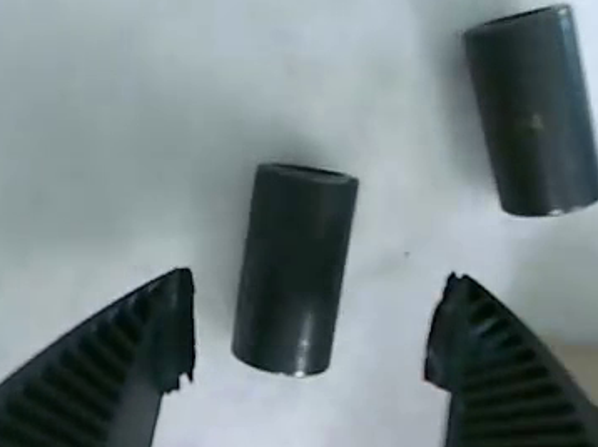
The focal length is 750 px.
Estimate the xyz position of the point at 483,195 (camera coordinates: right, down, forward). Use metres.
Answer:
(0.042, -0.006, 0.176)

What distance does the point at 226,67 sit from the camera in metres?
0.16

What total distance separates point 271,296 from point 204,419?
0.130ft

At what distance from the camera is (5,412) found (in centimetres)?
9.4

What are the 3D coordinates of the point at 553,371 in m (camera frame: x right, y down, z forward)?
(0.033, 0.019, 0.104)

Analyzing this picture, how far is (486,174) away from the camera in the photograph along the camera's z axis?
0.573 feet

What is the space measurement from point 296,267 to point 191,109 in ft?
0.13

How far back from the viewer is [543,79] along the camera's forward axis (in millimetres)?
150

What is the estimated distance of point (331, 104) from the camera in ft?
0.53

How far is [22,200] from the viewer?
154 millimetres

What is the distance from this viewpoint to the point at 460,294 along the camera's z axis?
4.80 inches

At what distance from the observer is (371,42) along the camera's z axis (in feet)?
0.53

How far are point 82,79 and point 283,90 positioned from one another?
0.138ft

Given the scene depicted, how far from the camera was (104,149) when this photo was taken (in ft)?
0.51

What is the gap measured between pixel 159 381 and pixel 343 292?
0.201 feet

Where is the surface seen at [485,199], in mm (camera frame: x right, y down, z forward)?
(42, -6, 176)

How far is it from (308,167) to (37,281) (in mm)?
63

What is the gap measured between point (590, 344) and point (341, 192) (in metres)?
0.08
